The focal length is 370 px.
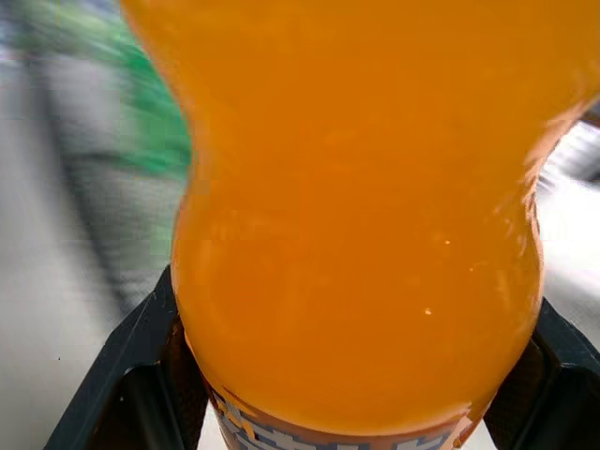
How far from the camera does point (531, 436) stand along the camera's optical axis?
64mm

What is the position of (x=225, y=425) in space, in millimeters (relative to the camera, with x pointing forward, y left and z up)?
(69, 14, -37)

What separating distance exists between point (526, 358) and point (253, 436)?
5.0 cm

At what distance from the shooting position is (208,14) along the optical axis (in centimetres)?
4.4

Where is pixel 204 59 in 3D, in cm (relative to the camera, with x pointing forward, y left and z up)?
(4.9, 1.3, 2.2)

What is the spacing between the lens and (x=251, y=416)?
2.36 inches

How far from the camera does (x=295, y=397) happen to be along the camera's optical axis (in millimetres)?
55

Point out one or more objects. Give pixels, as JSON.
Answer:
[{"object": "bottle", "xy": [356, 216]}]

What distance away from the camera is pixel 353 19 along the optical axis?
4.0 centimetres

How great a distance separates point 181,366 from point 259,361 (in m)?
0.017

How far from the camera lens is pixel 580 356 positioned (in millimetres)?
58

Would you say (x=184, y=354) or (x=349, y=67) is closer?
(x=349, y=67)

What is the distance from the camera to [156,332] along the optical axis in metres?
0.062

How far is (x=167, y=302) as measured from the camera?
6.8 cm

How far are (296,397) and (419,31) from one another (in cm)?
5.1
